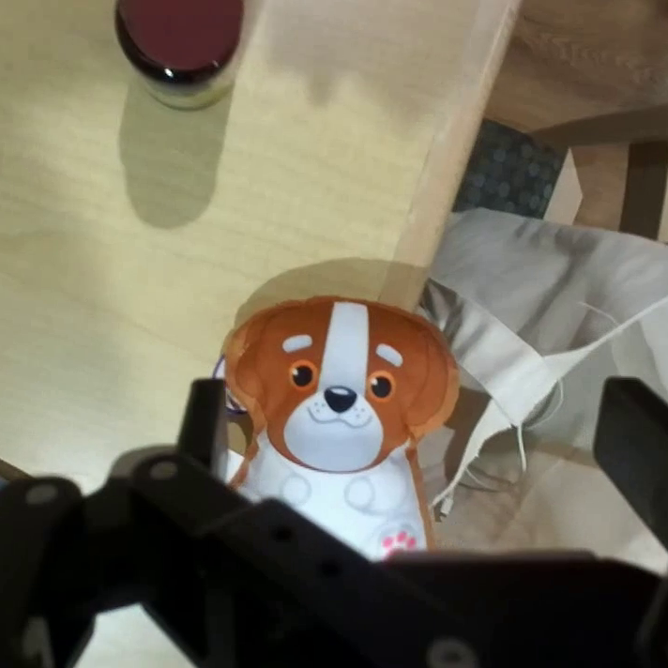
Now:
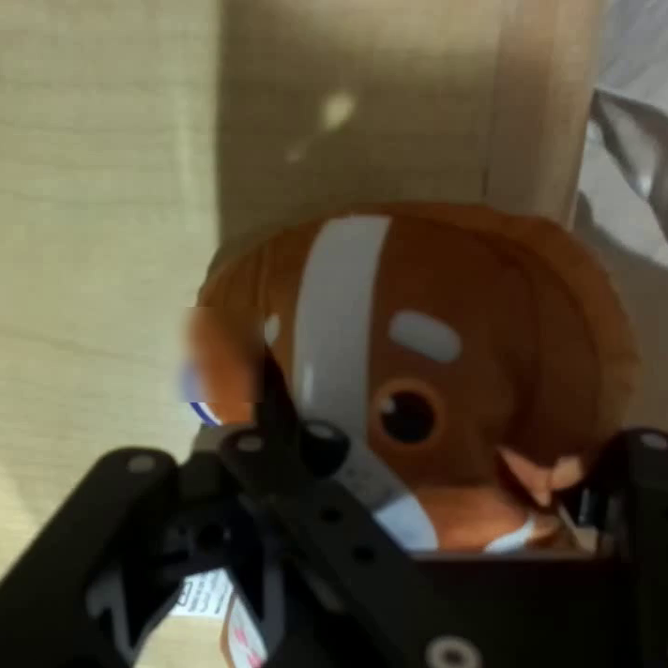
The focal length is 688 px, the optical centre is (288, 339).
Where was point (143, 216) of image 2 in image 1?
[213, 270]
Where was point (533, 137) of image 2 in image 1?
[403, 286]
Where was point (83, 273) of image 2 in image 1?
[169, 291]
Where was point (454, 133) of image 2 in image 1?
[371, 274]
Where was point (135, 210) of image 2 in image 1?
[210, 266]
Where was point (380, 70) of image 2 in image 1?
[346, 238]
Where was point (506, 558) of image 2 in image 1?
on the gripper
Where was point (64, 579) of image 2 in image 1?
on the gripper
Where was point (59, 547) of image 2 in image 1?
on the gripper
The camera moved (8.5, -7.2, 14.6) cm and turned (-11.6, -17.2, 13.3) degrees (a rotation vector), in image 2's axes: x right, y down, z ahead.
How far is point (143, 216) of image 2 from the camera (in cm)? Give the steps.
Match in image 1: (213, 270)
Lens distortion: small
With the camera's turn undone = (213, 270) rotated by (11.6, 17.2, -13.3) degrees = (390, 119)
Parallax in x = 390 - 143 = 247 px
Pixels from centre = 390 - 288 = 102 px
Depth = (focal length × move right - pixels from centre × move ahead) / parallax = (688 × 8.5 - 102 × 14.6) / 247 = (5848 - 1489.2) / 247 = 4358.8 / 247 = 17.6 cm
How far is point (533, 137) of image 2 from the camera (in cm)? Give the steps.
Match in image 1: (403, 286)
Lens distortion: small
With the camera's turn undone = (403, 286) rotated by (11.6, 17.2, -13.3) degrees = (607, 73)
Parallax in x = 607 - 533 = 74 px
Pixels from centre = 607 - 288 = 319 px
Depth = (focal length × move right - pixels from centre × move ahead) / parallax = (688 × 8.5 - 319 × 14.6) / 74 = (5848 - 4657.4) / 74 = 1190.6 / 74 = 16.1 cm
